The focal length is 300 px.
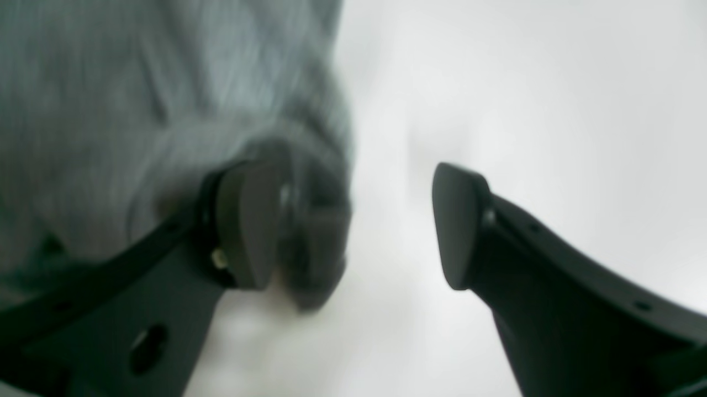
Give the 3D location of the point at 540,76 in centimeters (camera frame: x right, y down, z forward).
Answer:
(13.6, -8.9, 21.9)

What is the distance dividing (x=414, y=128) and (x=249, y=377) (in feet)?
0.591

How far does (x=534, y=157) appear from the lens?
0.218 metres

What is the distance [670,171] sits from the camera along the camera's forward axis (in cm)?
24.2

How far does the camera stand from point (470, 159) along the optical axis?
209 mm

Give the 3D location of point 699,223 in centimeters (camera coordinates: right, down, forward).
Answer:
(29.2, 2.1, 25.0)

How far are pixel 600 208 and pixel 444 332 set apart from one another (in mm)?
155

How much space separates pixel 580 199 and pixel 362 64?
0.188m

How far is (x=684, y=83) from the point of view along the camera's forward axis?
9.64 inches

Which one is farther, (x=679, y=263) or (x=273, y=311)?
(x=679, y=263)

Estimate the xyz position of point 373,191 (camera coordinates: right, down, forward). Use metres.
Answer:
(0.013, -0.005, 0.192)

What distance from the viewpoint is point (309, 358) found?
0.178 meters

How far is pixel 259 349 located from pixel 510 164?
20.3 cm

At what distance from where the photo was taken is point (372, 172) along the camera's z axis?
0.192 meters

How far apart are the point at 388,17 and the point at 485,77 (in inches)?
3.11

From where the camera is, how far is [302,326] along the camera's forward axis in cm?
17.8

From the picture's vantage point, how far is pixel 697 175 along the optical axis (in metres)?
0.249

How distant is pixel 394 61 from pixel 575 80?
14.2 cm

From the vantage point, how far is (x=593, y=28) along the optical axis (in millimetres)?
226
